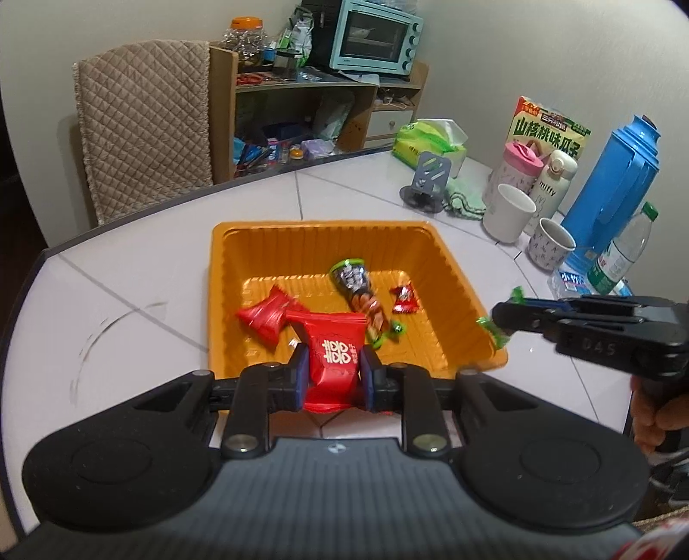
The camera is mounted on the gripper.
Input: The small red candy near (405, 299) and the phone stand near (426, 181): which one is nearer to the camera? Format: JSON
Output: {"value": "small red candy"}
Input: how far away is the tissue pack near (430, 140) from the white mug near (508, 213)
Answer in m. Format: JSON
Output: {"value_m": 0.237}
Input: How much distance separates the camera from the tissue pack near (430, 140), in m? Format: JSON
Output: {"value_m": 0.621}
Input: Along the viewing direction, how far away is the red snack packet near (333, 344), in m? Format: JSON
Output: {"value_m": 0.152}
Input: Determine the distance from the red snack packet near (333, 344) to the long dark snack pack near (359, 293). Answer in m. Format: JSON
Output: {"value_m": 0.212}
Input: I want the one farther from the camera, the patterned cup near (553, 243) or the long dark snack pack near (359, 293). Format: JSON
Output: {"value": "patterned cup"}
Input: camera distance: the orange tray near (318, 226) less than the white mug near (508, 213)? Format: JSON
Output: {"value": true}
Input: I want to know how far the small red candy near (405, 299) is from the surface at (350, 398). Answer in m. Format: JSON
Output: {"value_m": 0.258}
